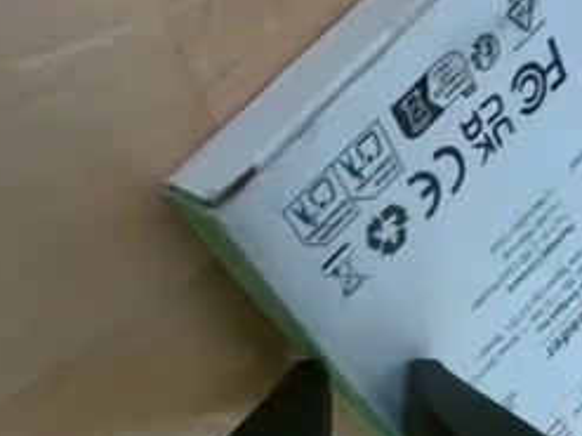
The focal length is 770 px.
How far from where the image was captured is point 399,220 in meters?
0.095

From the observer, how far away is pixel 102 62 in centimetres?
8.5

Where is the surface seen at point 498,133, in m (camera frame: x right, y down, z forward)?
(0.027, -0.011, 0.101)

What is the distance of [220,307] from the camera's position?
0.098 m

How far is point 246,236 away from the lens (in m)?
0.085

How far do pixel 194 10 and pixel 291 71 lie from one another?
1.4 centimetres

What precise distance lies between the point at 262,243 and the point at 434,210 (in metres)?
0.024

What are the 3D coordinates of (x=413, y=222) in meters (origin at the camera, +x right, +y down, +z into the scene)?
(0.015, 0.001, 0.096)

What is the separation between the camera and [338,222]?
0.090m

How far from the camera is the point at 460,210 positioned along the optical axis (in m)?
0.100

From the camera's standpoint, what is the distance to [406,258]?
0.097m

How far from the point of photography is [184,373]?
3.80 inches

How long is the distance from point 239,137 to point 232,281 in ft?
0.063

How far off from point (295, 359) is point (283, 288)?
0.021 metres

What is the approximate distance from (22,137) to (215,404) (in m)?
0.042

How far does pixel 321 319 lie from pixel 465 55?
0.037 meters

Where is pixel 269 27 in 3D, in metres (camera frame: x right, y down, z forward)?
(-0.003, -0.023, 0.095)

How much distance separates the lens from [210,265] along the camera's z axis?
3.78 inches
